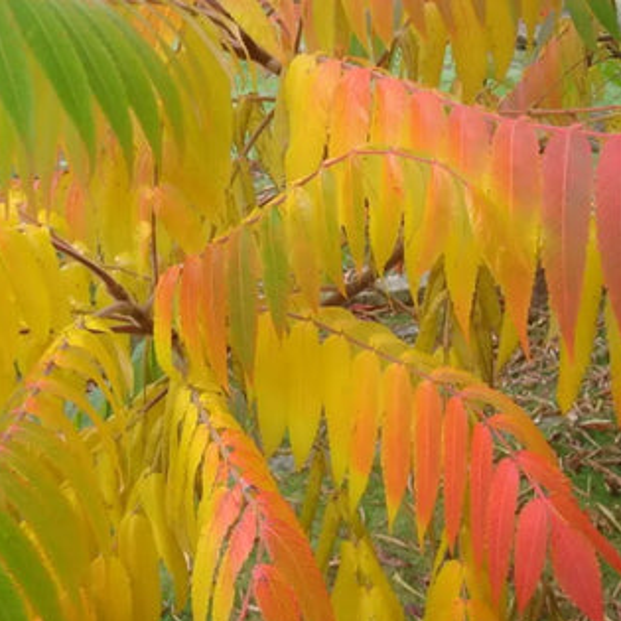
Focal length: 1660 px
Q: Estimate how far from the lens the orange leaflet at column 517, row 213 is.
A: 76.4 cm
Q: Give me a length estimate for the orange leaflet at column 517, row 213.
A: 10.7 cm
